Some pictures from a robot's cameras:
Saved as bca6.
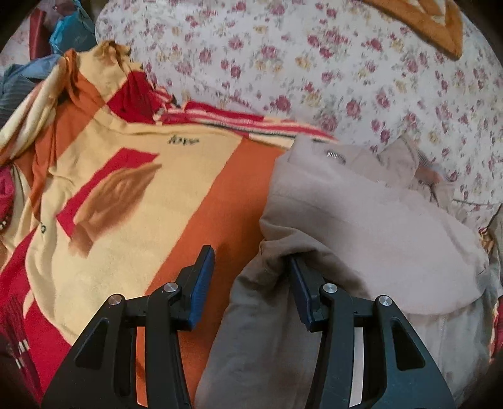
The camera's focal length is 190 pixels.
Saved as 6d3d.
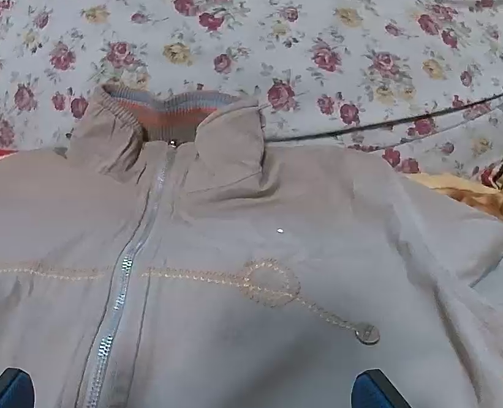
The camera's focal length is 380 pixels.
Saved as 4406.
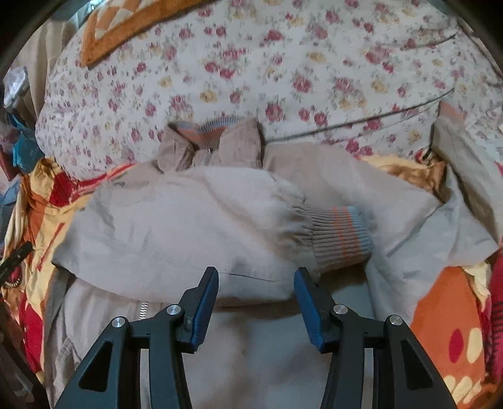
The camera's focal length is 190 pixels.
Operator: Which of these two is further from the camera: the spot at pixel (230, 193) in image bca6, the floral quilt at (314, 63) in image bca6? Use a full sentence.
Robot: Measured from the camera, the farther of the spot at pixel (230, 193) in image bca6 and the floral quilt at (314, 63) in image bca6 is the floral quilt at (314, 63) in image bca6.
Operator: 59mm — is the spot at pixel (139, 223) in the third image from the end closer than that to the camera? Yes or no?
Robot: No
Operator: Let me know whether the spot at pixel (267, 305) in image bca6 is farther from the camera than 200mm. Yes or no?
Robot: No
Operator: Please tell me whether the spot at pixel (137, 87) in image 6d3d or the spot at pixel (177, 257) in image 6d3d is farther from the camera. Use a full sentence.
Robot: Between the spot at pixel (177, 257) in image 6d3d and the spot at pixel (137, 87) in image 6d3d, the one that lies farther from the camera is the spot at pixel (137, 87) in image 6d3d.
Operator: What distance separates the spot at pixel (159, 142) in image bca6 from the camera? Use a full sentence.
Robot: The distance from the camera to the spot at pixel (159, 142) in image bca6 is 255mm.
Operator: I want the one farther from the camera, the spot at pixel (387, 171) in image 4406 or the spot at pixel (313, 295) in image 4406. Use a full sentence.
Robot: Between the spot at pixel (313, 295) in image 4406 and the spot at pixel (387, 171) in image 4406, the one that lies farther from the camera is the spot at pixel (387, 171) in image 4406.
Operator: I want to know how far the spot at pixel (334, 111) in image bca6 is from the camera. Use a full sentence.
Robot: The estimated depth of the spot at pixel (334, 111) in image bca6 from the camera is 251mm.
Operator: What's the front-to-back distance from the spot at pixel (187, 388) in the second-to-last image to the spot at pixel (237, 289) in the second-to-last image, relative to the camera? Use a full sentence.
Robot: Along the optical axis, the spot at pixel (237, 289) in the second-to-last image is offset behind the spot at pixel (187, 388) in the second-to-last image by 57mm.
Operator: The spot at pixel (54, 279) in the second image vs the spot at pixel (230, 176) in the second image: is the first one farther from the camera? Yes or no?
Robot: No
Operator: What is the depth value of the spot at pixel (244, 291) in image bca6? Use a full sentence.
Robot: The camera's distance to the spot at pixel (244, 291) in image bca6 comes out to 116mm.
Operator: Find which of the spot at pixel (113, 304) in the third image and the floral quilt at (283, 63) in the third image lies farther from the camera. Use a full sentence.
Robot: Between the spot at pixel (113, 304) in the third image and the floral quilt at (283, 63) in the third image, the one lying at greater depth is the floral quilt at (283, 63) in the third image.
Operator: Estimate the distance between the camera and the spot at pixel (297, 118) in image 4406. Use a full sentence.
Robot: The spot at pixel (297, 118) in image 4406 has a depth from the camera of 243mm.
